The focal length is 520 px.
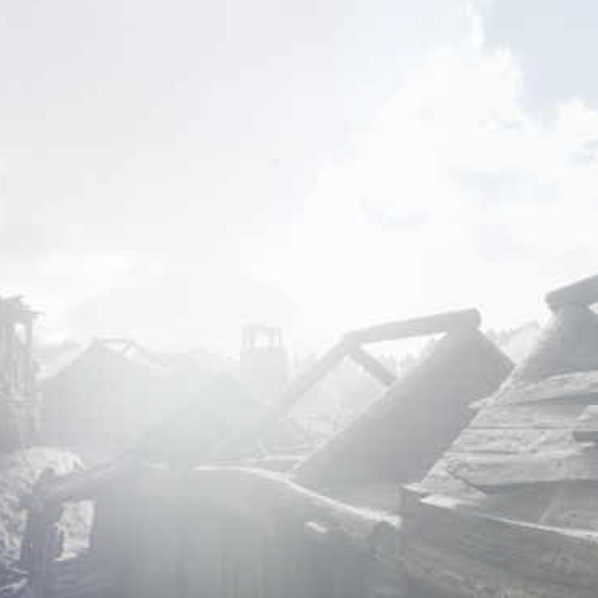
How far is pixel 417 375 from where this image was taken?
33.2 ft

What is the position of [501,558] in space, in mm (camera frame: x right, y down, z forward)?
(1797, 2270, 4809)

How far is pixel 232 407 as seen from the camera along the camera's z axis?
23.1 metres

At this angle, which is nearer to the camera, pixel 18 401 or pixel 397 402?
pixel 397 402

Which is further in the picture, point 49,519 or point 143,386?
point 143,386

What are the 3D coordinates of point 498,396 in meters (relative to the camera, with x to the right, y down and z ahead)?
(2.72, 1.30, 7.20)

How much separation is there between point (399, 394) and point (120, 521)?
1101cm

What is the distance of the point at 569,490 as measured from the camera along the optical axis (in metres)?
4.85

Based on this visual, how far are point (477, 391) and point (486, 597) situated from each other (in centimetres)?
664

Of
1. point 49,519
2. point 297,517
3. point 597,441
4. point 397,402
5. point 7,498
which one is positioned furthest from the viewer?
point 7,498

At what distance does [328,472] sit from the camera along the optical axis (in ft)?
29.0

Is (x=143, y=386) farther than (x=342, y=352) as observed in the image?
Yes

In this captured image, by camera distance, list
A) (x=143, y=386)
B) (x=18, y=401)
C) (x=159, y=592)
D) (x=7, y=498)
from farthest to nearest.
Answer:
(x=143, y=386), (x=18, y=401), (x=7, y=498), (x=159, y=592)

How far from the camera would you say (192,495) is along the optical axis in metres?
11.6

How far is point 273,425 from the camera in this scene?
21576 mm

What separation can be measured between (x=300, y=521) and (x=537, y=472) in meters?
3.63

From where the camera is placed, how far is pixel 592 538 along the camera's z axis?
4.18m

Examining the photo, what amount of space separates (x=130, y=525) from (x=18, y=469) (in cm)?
1069

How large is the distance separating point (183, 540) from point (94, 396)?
34448 millimetres

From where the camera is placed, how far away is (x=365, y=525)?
21.3ft

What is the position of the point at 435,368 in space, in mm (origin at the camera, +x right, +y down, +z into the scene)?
(2681, 1334, 10320)

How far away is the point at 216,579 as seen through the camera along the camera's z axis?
1013 cm

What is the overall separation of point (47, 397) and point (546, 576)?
152 ft
